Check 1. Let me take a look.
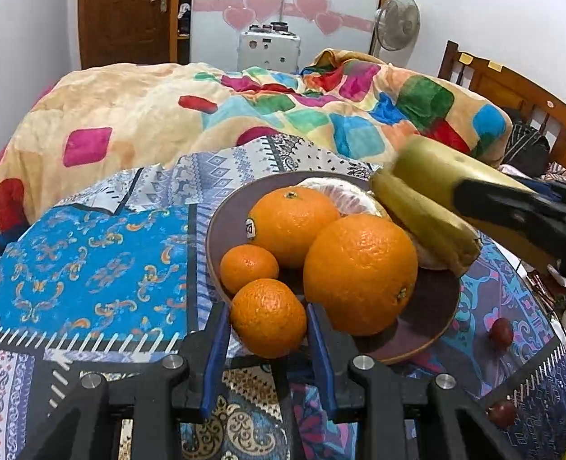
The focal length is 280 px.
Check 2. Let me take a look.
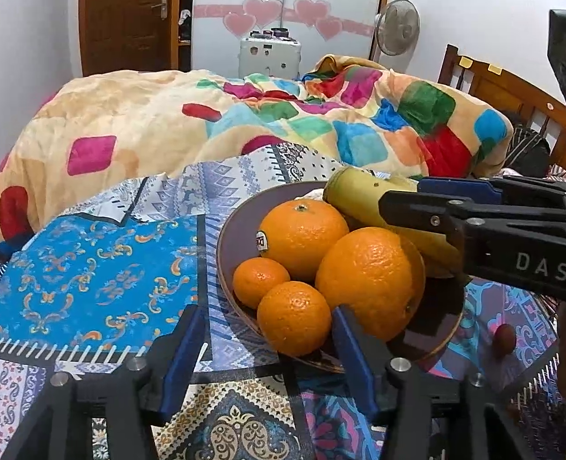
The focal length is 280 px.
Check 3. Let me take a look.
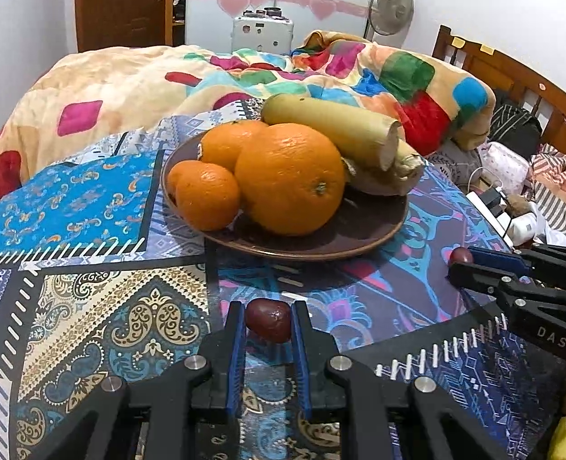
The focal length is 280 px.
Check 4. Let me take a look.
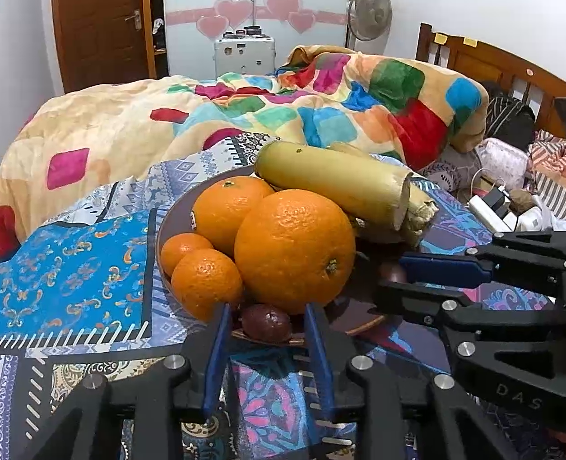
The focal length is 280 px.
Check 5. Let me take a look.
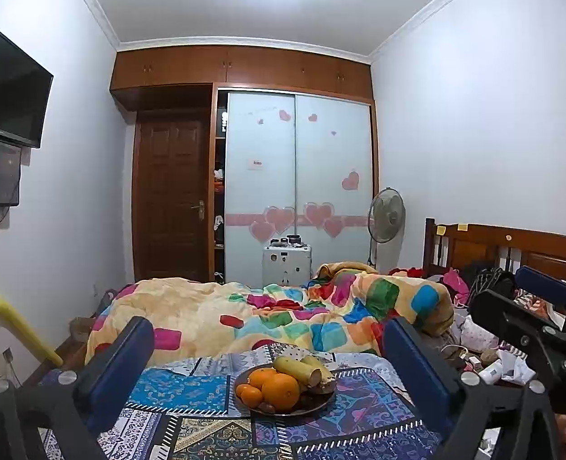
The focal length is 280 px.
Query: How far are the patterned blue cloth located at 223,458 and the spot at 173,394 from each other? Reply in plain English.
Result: They're about 20.0 cm apart.
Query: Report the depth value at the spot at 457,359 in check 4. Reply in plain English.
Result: It's about 7.5 cm away.
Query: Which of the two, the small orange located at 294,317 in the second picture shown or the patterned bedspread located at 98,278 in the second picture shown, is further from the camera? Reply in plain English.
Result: The more distant is the patterned bedspread.
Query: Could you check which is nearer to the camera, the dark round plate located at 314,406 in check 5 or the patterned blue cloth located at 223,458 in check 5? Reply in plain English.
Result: That would be the patterned blue cloth.
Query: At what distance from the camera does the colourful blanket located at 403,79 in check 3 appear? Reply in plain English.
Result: Roughly 59.1 cm.
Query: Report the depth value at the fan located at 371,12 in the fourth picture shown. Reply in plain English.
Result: Somewhere near 124.7 cm.
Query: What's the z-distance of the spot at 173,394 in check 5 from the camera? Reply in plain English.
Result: It's 43.8 cm away.
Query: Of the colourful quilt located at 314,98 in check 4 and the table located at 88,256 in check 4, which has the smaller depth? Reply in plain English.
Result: I'd say the table.
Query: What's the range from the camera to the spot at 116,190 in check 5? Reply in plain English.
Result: The camera is 241.7 cm from the spot at 116,190 in check 5.
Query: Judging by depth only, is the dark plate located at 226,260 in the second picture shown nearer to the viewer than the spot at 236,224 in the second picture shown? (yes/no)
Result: Yes
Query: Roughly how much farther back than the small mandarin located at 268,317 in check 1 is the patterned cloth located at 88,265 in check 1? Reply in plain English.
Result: Looks like 6.8 cm.
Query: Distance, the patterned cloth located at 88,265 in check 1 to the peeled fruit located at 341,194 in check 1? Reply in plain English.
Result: It comes to 20.3 cm.
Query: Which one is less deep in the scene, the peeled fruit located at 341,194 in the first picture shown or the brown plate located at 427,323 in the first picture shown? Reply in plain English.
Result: I'd say the brown plate.
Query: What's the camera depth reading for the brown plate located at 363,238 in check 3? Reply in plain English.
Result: It's roughly 17.3 cm from the lens.
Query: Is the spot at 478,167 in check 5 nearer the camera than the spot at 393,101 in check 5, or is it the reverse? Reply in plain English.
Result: The spot at 478,167 in check 5 is closer to the camera.
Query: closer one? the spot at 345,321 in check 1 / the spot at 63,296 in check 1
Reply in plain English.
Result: It looks like the spot at 345,321 in check 1 is nearer.
